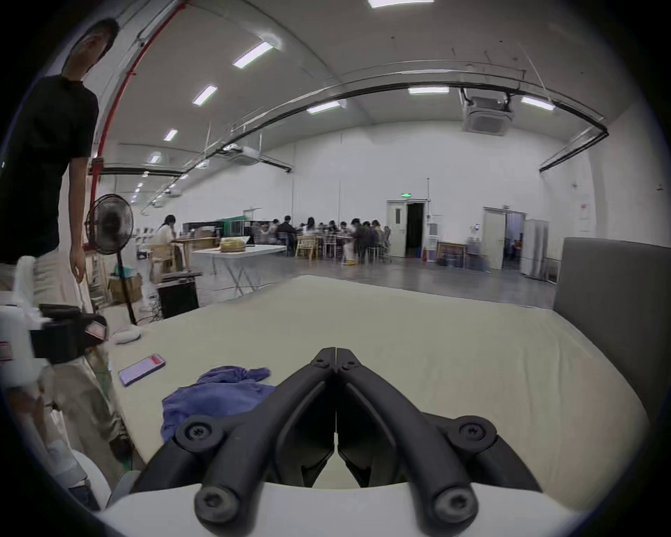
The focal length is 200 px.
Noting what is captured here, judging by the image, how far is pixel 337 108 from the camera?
549.6 cm

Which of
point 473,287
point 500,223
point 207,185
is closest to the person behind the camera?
point 473,287

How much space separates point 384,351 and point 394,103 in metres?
7.433

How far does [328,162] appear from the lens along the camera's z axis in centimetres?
762.9

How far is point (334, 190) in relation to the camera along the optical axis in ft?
25.364

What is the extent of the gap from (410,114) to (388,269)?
5761 mm

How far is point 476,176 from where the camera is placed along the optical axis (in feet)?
17.266

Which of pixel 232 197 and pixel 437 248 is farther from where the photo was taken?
pixel 232 197

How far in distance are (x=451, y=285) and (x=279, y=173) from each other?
879.1 cm

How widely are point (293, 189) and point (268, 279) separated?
250.79 inches

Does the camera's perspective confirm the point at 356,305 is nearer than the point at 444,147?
Yes

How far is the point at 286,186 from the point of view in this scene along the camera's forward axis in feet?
28.601

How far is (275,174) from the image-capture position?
8872mm

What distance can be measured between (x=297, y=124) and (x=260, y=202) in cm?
440.6

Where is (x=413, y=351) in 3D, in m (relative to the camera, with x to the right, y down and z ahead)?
(0.262, 0.276, 0.595)

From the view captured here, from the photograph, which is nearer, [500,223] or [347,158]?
[500,223]

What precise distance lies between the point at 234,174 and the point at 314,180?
547.6 cm

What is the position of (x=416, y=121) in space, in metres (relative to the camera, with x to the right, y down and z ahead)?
(3.043, -5.556, 5.761)

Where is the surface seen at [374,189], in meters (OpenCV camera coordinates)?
(1.488, -2.985, 7.040)

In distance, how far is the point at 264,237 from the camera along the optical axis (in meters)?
6.648

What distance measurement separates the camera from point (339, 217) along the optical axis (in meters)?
7.846

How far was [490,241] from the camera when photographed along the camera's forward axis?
5.445 m

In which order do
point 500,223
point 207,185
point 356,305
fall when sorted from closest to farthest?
point 356,305, point 500,223, point 207,185
